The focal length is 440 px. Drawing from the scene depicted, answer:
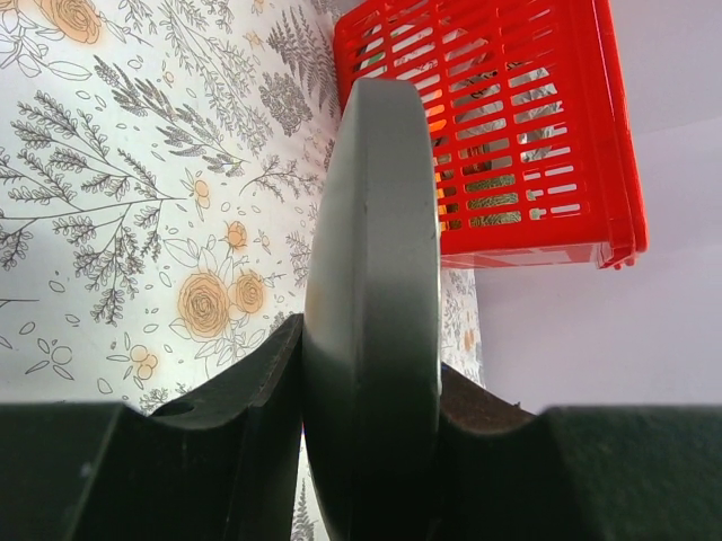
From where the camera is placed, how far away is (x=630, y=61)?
26.38 inches

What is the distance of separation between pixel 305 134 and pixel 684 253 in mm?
756

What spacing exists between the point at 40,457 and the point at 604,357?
3.085 feet

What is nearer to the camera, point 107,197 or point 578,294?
point 107,197

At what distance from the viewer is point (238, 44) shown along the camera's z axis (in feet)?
1.064

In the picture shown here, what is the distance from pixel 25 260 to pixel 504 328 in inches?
34.21

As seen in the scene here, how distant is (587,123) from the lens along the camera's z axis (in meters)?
0.319

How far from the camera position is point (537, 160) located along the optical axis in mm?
343

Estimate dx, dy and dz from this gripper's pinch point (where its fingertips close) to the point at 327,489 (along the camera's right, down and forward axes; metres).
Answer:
(-0.003, 0.023, -0.066)

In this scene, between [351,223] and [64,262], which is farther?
[64,262]

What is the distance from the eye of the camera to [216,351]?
262 millimetres

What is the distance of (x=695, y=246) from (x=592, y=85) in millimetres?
646

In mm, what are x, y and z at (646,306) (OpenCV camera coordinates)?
(539, 58, 800)

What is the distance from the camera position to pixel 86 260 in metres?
0.201

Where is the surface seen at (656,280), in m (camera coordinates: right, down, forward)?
(0.556, 0.010, 0.801)

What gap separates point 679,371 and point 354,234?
0.915 m

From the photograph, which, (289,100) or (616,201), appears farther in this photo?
(289,100)

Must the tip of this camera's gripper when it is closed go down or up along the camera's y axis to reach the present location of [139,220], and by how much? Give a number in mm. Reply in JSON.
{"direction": "up", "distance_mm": 46}

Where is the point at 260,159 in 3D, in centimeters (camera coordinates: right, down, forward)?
(-6.8, -8.6, 32.9)

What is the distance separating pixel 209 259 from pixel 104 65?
11.5 centimetres

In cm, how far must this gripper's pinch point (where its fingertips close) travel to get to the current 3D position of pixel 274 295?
18.0

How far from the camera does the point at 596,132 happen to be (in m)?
0.315

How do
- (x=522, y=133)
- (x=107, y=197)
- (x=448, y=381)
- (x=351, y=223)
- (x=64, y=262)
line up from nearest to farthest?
1. (x=351, y=223)
2. (x=448, y=381)
3. (x=64, y=262)
4. (x=107, y=197)
5. (x=522, y=133)

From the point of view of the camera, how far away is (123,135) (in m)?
0.227

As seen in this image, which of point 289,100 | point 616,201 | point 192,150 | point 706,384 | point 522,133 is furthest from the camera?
point 706,384

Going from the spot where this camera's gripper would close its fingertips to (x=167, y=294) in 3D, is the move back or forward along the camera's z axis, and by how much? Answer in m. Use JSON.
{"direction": "forward", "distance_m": 0.089}

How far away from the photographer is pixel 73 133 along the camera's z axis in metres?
0.204
